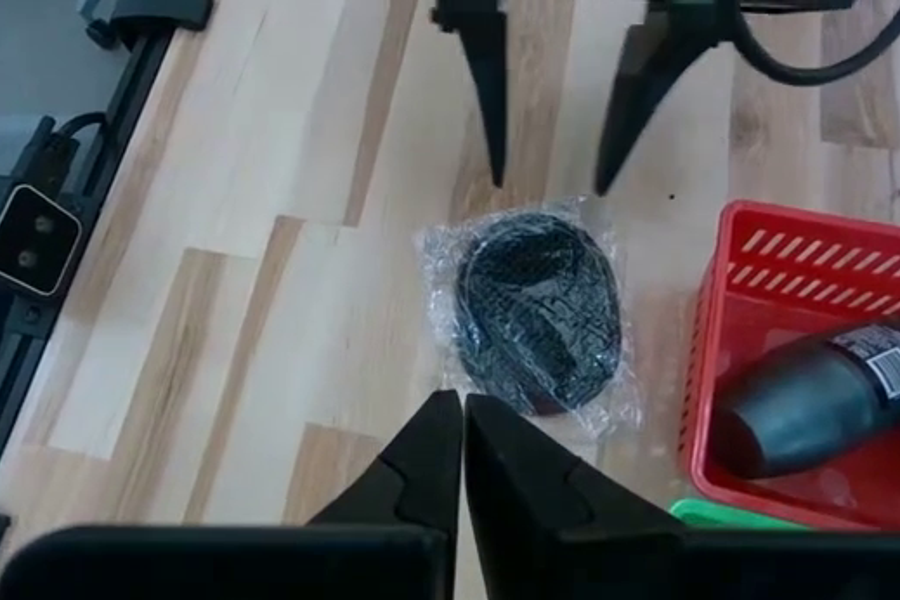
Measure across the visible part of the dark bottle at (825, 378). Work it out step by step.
Physical size ≈ 4.2 cm
Edges: (805, 337), (858, 443)
Size in the image = sqrt((858 - 805)^2 + (443 - 337)^2) = 119 px
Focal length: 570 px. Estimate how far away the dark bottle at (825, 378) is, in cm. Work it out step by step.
Depth = focal length * physical size / size in the image = 570 * 4.2 / 119 = 20.1 cm
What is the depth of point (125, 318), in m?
0.28
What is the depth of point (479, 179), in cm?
29.2
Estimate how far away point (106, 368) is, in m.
0.28
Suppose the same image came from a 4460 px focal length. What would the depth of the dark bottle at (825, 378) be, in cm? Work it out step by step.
Depth = focal length * physical size / size in the image = 4460 * 4.2 / 119 = 157.4 cm
